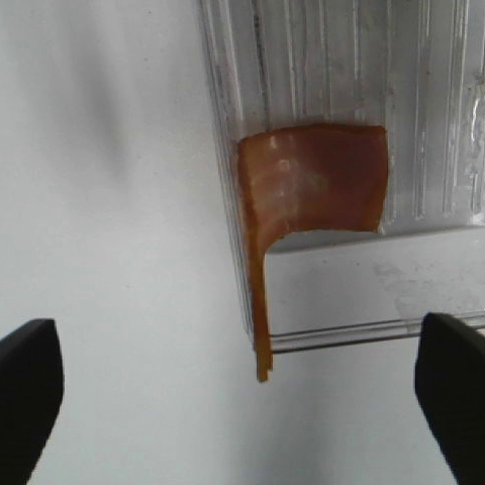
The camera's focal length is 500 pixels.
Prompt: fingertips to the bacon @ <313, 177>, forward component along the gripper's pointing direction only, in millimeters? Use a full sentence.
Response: The fingertips would draw level with the bacon @ <313, 177> after a forward move of 73 mm.

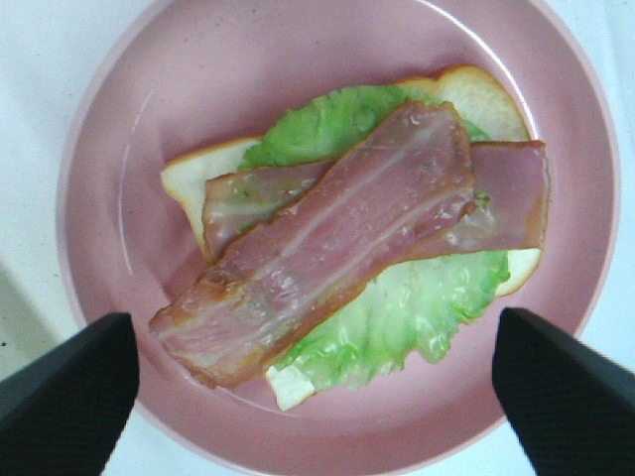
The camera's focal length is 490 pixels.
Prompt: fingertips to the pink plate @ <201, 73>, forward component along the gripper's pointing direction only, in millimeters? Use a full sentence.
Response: The fingertips would draw level with the pink plate @ <201, 73> after a forward move of 88 mm.

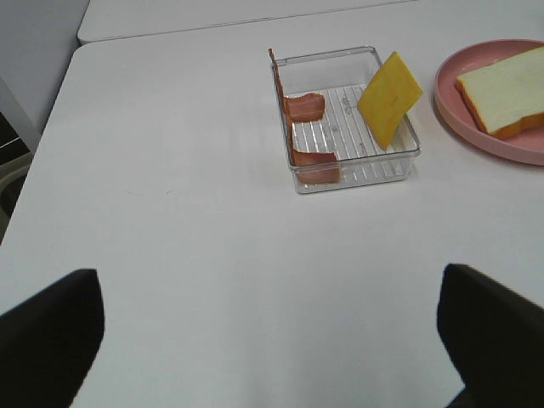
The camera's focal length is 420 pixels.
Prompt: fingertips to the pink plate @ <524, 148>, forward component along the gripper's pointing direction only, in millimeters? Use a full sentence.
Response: The fingertips would draw level with the pink plate @ <524, 148> after a forward move of 311 mm.

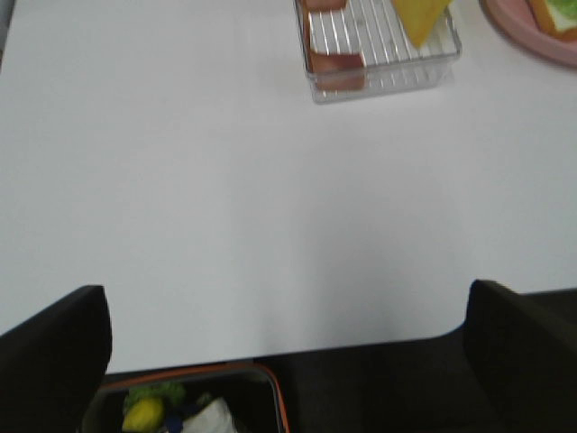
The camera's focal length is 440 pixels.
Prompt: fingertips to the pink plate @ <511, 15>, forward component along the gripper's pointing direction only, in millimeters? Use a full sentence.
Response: The fingertips would draw level with the pink plate @ <511, 15> after a forward move of 343 mm.

